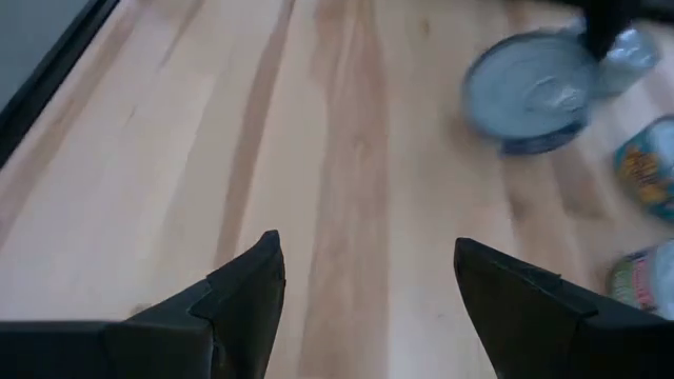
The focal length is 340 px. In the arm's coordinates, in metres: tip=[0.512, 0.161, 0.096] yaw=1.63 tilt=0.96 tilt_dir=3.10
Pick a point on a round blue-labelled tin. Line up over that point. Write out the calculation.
Round blue-labelled tin: pixel (530, 80)
Going straight down, the gripper lands at: (338, 319)
Error right in the image ≈ 0.117 m
Error up in the image ≈ 0.138 m
Image right, in the arm's axes = (cos(yaw), sin(yaw)) = (cos(1.63), sin(1.63)) = (-0.059, 0.998)
Image up, in the arm's axes = (-sin(yaw), cos(yaw)) = (-0.998, -0.059)
Move = error right × image right + error up × image up = 0.117 × (-0.059, 0.998) + 0.138 × (-0.998, -0.059) = (-0.145, 0.109) m
New position = tip + move = (0.512, 0.161) + (-0.145, 0.109) = (0.367, 0.270) m
Length of the move = √((-0.145)² + 0.109²) = 0.181 m
Lined up to begin with (within 0.02 m)? 0.181 ≥ 0.02, so no
